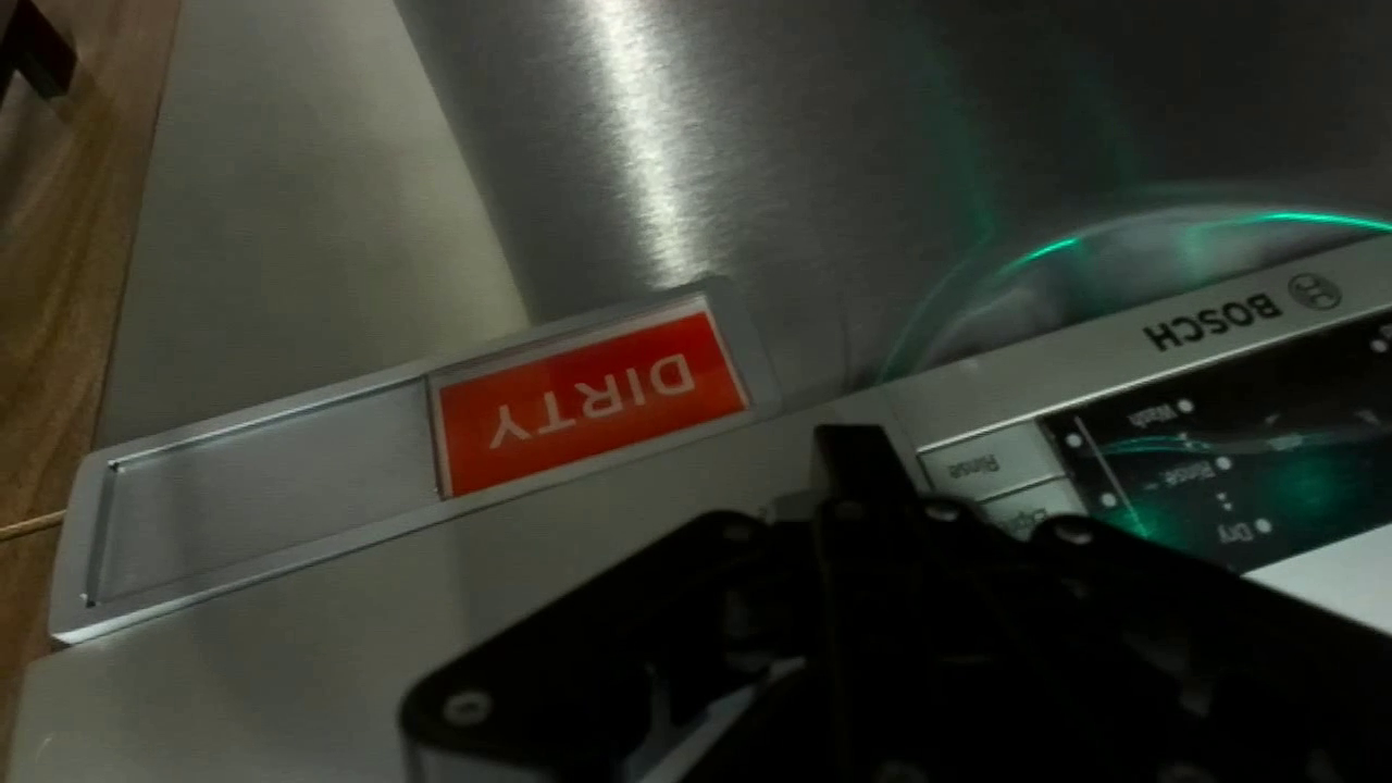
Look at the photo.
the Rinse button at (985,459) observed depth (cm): 17.9
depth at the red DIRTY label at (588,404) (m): 0.205
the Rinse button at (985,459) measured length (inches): 1.1
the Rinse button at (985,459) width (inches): 0.6
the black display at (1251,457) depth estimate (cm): 17.8
